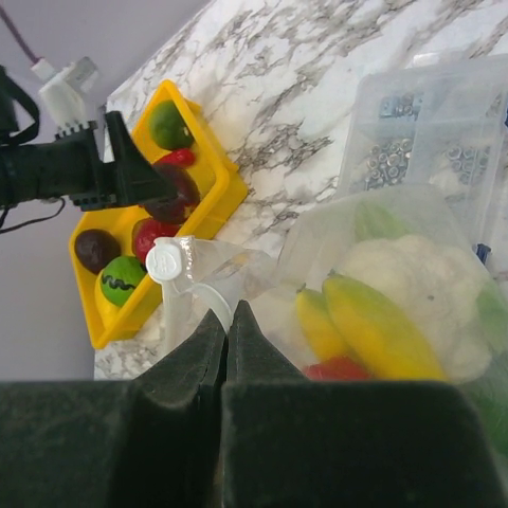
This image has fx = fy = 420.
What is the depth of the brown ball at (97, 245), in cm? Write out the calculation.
Physical size ~ 7.1 cm
Endpoints: (79, 261), (110, 235)
Size in the image = sqrt((110 - 79)**2 + (261 - 235)**2) = 40 px
Depth = focal length * physical size / size in the image = 420 * 7.1 / 40 = 74.5 cm
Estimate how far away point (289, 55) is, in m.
0.532
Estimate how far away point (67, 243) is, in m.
0.842
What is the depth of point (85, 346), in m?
0.829
